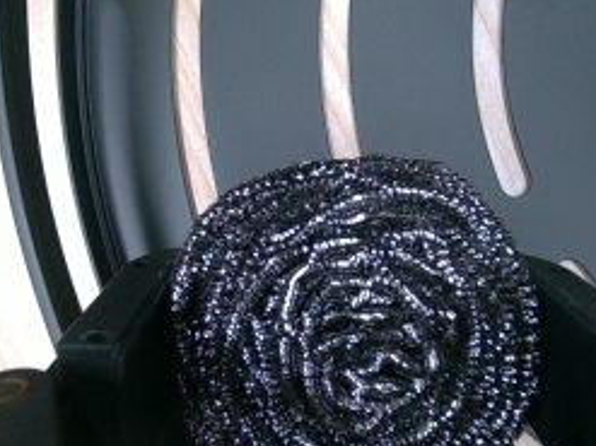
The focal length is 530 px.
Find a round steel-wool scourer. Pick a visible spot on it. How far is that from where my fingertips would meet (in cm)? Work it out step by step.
Where the fingertips would meet: pixel (330, 276), depth ≈ 11.2 cm
Round steel-wool scourer: pixel (355, 304), depth ≈ 6.2 cm
Ahead = object depth - fingertip depth = 6.2 - 11.2 = -5.0 cm
Right of the fingertips ≈ -0.1 cm
Down from the fingertips ≈ 0.0 cm
Distance = √(ahead² + right² + down²) = √((-5.0)² + (-0.1)² + 0.0²) = 5.0 cm
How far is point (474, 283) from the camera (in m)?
0.06
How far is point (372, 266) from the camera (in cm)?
6.2
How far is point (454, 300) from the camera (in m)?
0.06
